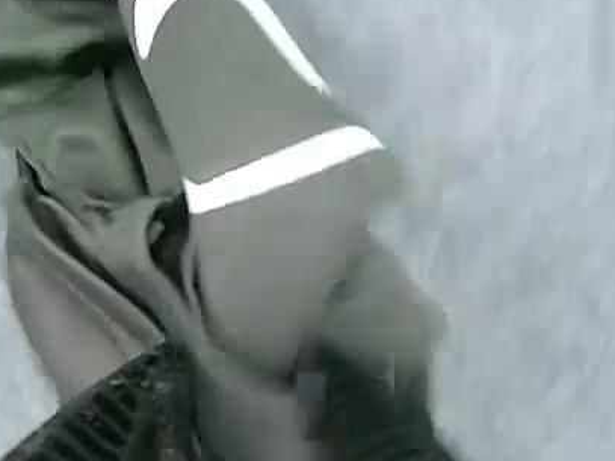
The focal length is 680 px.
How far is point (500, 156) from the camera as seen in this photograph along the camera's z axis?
286 mm

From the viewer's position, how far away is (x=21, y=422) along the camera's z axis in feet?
0.828

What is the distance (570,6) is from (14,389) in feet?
0.852

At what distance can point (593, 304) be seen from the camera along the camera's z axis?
312 millimetres

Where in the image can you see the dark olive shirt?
[221, 68]

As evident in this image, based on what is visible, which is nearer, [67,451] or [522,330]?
[67,451]

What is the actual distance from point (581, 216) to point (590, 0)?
85 mm

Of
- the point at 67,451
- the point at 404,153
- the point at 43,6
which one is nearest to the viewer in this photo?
the point at 67,451

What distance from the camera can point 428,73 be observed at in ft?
0.890

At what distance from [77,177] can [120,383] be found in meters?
0.095

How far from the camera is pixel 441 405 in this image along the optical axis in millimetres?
302

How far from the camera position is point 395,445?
10.3 centimetres

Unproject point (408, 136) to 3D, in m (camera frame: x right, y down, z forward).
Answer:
(0.039, -0.036, 0.274)

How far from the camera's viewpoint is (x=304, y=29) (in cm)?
25.5

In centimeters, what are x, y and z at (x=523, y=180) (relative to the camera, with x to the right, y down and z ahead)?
(8.7, -2.0, 29.1)

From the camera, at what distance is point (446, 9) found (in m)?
0.269

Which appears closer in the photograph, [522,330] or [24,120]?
[24,120]

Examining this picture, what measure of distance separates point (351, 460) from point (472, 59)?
0.209m
